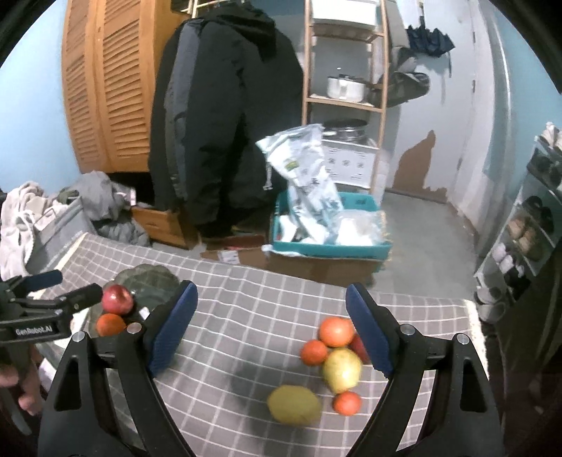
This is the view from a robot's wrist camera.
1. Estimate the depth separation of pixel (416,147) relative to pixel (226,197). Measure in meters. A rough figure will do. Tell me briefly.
Measured from the camera, pixel (416,147) sits behind pixel (226,197) by 0.5 metres.
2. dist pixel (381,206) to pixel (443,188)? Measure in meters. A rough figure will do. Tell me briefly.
The Euclidean distance from pixel (381,206) to pixel (443,188) measures 0.7 metres.
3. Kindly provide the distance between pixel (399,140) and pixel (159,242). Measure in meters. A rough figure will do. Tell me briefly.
Going straight from pixel (399,140) to pixel (159,242) covers 1.7 metres.
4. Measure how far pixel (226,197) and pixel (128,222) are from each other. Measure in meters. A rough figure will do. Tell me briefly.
The 3D distance between pixel (226,197) and pixel (128,222) comes to 0.6 metres.
